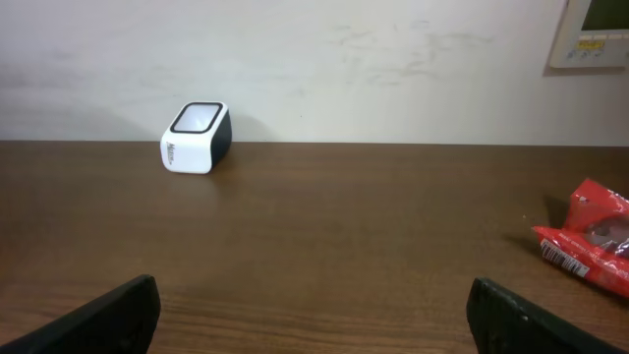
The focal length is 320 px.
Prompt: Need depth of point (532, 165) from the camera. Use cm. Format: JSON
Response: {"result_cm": 53.2}

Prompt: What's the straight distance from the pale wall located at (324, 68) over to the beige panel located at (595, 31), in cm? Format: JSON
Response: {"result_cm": 43.6}

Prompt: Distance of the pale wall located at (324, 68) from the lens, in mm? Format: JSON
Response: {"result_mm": 575}

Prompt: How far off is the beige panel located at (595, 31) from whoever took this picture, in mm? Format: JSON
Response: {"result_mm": 506}

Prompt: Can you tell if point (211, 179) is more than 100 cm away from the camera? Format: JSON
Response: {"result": false}

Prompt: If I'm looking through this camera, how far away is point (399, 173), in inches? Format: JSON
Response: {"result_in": 20.4}

